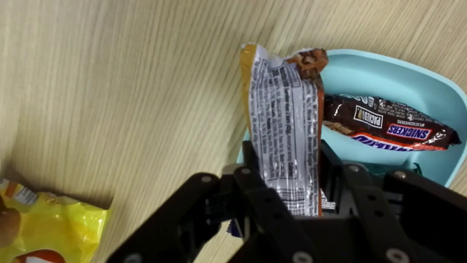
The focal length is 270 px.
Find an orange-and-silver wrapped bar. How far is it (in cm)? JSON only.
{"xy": [285, 105], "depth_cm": 14.4}
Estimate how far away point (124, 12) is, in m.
0.19
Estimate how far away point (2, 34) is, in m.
0.19
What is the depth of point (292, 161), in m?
0.15
